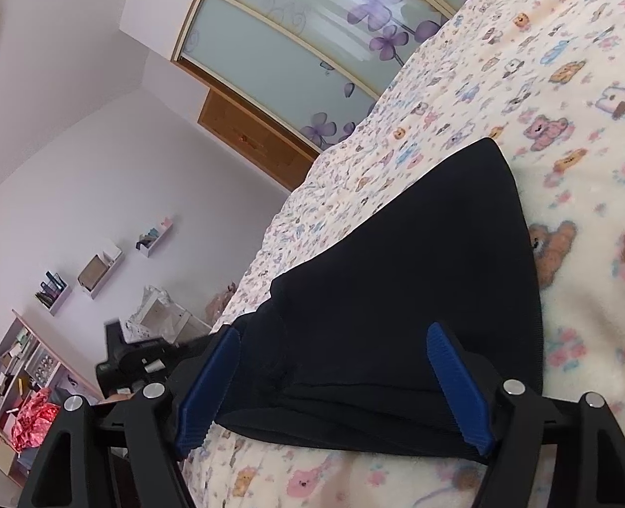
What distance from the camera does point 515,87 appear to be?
0.214 m

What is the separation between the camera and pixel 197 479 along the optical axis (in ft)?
0.926

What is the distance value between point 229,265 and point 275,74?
1.745 meters

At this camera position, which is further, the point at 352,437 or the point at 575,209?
the point at 352,437

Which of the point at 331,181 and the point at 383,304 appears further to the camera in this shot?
the point at 331,181

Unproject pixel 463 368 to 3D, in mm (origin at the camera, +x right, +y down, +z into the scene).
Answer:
(43, 34, 78)

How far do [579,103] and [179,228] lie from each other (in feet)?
9.709

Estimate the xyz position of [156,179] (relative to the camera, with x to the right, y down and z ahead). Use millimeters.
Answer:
(-1593, -741, 2768)

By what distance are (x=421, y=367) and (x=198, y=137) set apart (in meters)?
3.746

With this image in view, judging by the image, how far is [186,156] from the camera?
10.130ft

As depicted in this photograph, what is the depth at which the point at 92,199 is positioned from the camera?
2.301 metres

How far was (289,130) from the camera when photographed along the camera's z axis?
8.104 feet

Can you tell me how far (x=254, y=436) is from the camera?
8.71 inches

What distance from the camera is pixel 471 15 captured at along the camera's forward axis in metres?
0.610

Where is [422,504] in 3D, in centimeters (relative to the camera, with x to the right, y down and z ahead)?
(3.8, 9.4, 8.0)

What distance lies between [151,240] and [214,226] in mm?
671

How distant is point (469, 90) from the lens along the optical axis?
0.308 meters

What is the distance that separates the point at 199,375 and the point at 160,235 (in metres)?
2.837

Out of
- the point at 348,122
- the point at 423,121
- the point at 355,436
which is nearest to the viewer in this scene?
the point at 355,436

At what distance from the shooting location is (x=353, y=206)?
0.498m

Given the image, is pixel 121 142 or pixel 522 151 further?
pixel 121 142

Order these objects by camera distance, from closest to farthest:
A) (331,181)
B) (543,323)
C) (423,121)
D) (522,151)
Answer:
1. (543,323)
2. (522,151)
3. (423,121)
4. (331,181)

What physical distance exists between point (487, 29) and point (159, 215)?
2.867 meters
